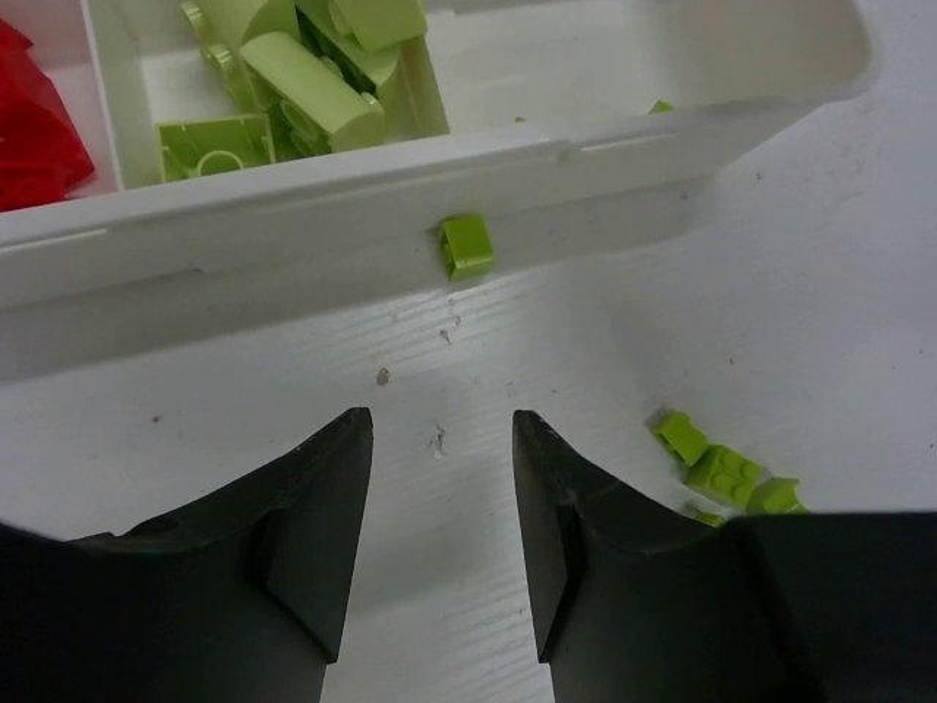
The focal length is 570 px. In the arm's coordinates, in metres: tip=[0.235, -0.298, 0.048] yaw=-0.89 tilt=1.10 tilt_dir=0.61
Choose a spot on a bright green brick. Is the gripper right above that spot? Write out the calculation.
Bright green brick: pixel (723, 475)
Going straight down, the gripper lands at: (437, 432)
Offset right in the image ≈ 0.092 m
Offset up in the image ≈ -0.014 m
Image right, in the arm's axes = (cos(yaw), sin(yaw)) = (cos(-0.89), sin(-0.89)) = (0.629, -0.777)
Image up, in the arm's axes = (-sin(yaw), cos(yaw)) = (0.777, 0.629)
Move = offset right · image right + offset up · image up = 0.092 · (0.629, -0.777) + (-0.014) · (0.777, 0.629) = (0.047, -0.080) m
Target = tip + move = (0.235, -0.298) + (0.047, -0.080) = (0.282, -0.378) m
Length of the move = √(0.047² + (-0.080)²) = 0.093 m
Lined up (within 0.02 m)? 0.093 ≥ 0.02, so no
